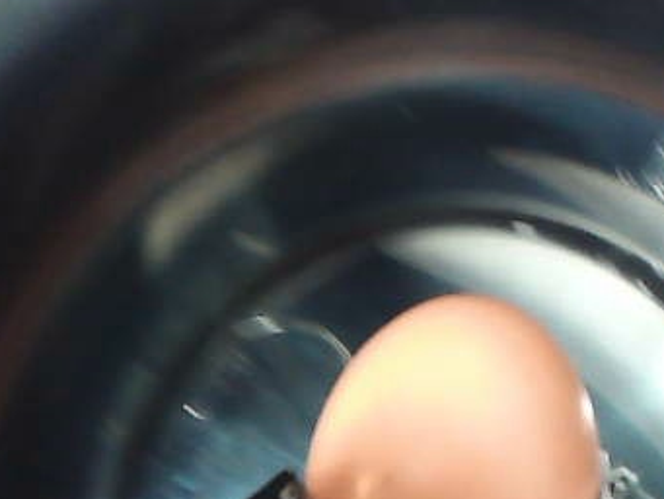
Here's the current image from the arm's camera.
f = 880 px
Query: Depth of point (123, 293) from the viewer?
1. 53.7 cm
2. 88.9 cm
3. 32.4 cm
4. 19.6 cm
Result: 4
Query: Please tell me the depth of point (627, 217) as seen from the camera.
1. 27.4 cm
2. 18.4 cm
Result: 2
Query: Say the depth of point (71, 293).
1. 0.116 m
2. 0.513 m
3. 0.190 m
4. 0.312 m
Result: 3
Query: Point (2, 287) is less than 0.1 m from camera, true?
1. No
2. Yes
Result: 1
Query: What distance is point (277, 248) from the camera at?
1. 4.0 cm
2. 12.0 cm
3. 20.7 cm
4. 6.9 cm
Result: 3
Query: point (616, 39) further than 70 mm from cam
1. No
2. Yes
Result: 2
